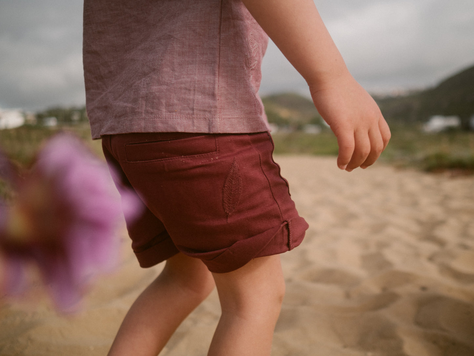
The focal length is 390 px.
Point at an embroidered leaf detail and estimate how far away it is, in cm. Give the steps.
Location: (232, 188)
Edge pixels: (228, 215), (235, 159)
Apparent size = √((235 − 228)² + (215 − 159)²) = 56 px
Physical size ≈ 7.3 cm
Distance = focal length × physical size ÷ apparent size = 390 × 7.3 ÷ 56 = 50.8 cm
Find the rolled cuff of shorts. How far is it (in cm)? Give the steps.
Location: (255, 247)
Edge pixels: (204, 264), (308, 227)
Apparent size = √((308 − 204)² + (264 − 227)²) = 110 px
Physical size ≈ 14.2 cm
Distance = focal length × physical size ÷ apparent size = 390 × 14.2 ÷ 110 = 50.3 cm
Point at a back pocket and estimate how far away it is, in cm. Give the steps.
Location: (170, 148)
Edge pixels: (125, 154), (216, 143)
Apparent size = √((216 − 125)² + (154 − 143)²) = 92 px
Physical size ≈ 11.5 cm
Distance = focal length × physical size ÷ apparent size = 390 × 11.5 ÷ 92 = 48.8 cm
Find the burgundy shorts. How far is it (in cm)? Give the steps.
Location: (205, 196)
Edge pixels: (107, 162), (305, 229)
Apparent size = √((305 − 107)² + (229 − 162)²) = 209 px
Physical size ≈ 27.0 cm
Distance = focal length × physical size ÷ apparent size = 390 × 27.0 ÷ 209 = 50.4 cm
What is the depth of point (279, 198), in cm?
52.9
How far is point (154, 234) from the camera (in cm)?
63.9
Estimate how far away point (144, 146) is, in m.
0.497
